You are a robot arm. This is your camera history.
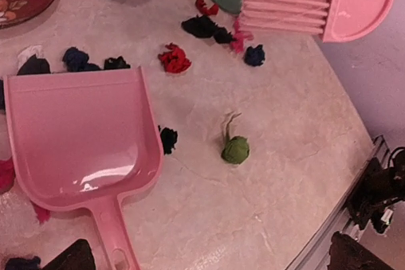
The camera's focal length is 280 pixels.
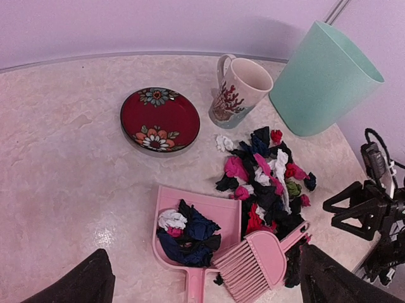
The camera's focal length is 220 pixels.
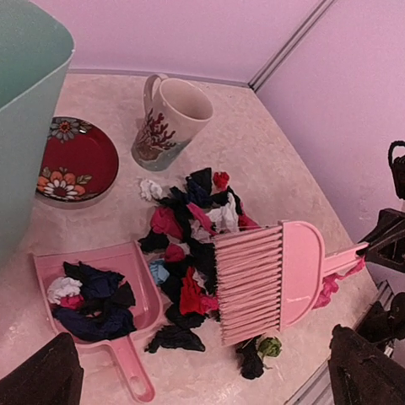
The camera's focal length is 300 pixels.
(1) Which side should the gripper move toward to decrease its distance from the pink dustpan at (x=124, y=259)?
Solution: left
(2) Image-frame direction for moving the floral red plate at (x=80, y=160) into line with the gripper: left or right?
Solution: right
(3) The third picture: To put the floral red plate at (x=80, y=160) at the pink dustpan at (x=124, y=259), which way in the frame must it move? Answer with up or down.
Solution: down
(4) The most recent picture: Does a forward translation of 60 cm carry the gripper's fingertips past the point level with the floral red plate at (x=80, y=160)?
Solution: Yes
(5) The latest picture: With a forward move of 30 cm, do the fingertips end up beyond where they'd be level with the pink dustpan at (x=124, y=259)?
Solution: Yes
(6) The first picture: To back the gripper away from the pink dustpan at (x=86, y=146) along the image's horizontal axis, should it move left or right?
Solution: right
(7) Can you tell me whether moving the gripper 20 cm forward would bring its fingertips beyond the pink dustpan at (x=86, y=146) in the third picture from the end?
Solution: Yes
